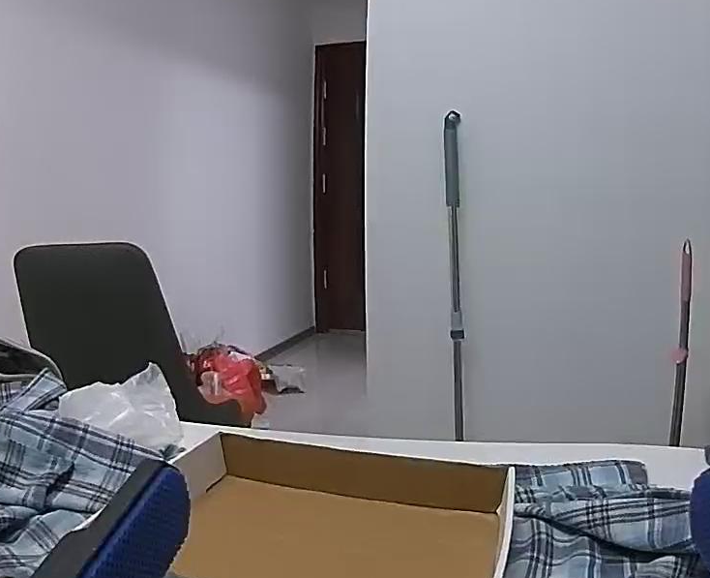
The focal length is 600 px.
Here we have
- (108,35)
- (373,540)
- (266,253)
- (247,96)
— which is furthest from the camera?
(266,253)

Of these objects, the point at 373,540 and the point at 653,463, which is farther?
the point at 653,463

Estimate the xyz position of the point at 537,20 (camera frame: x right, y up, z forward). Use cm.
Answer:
(44.6, 68.7, 135.4)

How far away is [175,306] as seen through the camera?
289.4 centimetres

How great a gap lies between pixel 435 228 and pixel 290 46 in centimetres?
295.1

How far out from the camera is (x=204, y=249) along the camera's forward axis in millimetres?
3119

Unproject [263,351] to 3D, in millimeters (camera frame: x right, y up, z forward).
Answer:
(-594, -402, 3805)

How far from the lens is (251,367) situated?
265.9 cm

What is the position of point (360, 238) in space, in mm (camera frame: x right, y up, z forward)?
(37, 367, 4356)

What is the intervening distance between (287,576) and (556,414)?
1.246 meters

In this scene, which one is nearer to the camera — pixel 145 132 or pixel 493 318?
pixel 493 318

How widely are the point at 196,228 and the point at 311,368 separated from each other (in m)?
1.110

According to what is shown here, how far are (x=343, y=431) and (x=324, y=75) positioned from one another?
9.251 ft

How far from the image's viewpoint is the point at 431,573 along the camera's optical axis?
340mm

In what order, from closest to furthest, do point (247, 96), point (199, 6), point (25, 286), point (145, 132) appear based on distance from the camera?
point (25, 286)
point (145, 132)
point (199, 6)
point (247, 96)

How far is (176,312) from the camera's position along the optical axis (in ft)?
9.498

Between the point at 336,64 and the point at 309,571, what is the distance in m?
4.349

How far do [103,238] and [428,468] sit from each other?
2268 mm

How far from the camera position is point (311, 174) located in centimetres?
441.2

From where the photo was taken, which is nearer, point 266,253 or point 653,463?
point 653,463

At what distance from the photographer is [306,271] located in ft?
14.422

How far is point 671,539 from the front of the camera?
30.8 centimetres

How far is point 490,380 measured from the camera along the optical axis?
1.490 metres
